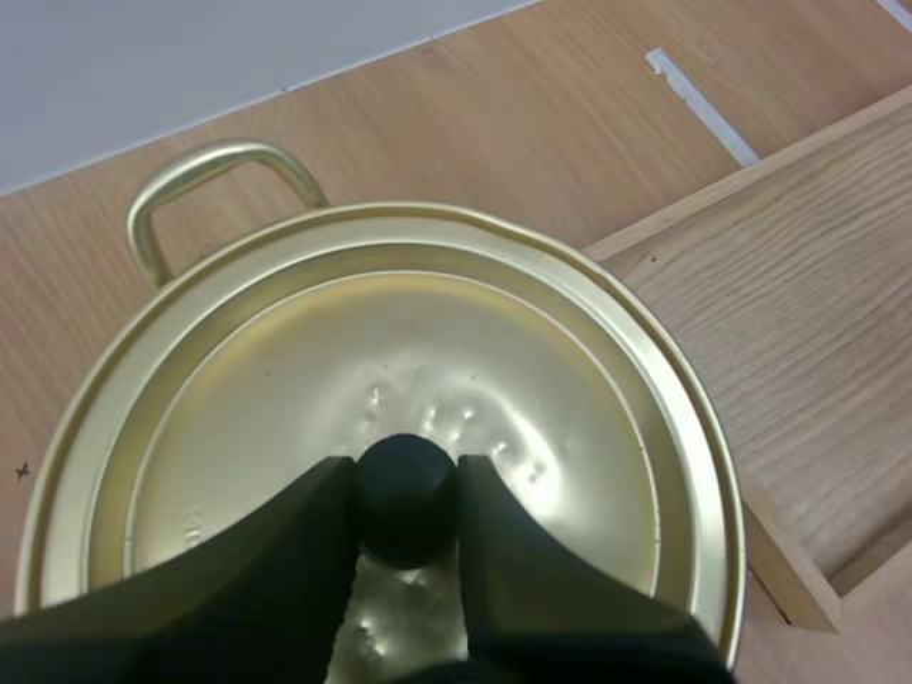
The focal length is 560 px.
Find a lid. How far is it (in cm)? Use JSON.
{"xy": [344, 328], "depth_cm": 14.7}
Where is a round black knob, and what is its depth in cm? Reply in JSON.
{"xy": [406, 498], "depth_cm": 10.9}
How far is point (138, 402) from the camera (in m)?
0.137
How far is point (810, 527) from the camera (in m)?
0.208
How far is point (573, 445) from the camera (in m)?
0.145
